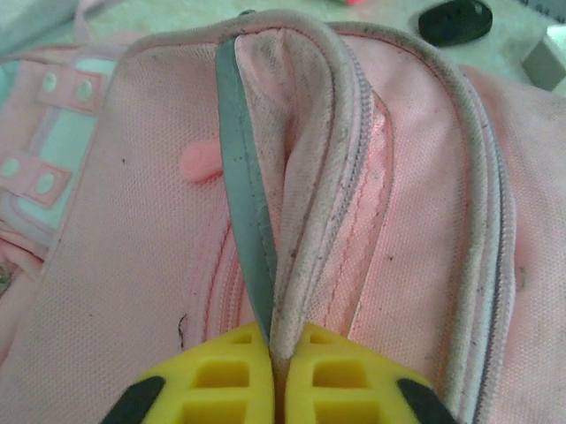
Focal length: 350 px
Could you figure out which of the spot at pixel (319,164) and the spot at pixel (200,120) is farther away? The spot at pixel (200,120)
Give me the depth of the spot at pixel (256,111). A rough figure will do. Approximately 0.11 m
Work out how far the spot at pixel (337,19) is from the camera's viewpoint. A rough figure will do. Approximately 0.43 m
